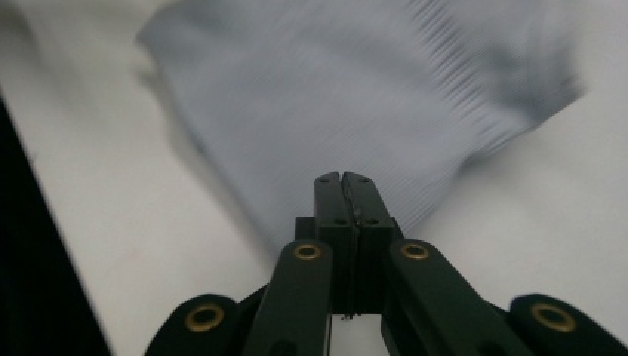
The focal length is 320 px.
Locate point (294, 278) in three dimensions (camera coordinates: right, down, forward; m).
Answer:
(-0.004, 0.019, 0.060)

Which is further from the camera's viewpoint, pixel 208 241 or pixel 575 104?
pixel 575 104

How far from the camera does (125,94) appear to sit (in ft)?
0.58

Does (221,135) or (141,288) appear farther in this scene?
(221,135)

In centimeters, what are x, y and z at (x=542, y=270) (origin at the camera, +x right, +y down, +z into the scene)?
(9.3, 3.8, 13.0)

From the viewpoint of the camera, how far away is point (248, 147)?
0.487ft

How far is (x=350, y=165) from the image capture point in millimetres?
144

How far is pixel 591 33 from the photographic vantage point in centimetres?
22.9

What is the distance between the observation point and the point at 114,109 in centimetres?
16.9

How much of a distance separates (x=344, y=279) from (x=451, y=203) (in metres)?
0.09

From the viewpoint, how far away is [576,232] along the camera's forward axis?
141mm

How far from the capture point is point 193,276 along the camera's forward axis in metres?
0.12

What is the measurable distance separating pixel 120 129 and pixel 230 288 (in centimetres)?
10.2

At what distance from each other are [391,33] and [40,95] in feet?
0.62

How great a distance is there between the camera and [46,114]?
0.17 m

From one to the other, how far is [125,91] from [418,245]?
6.99 inches

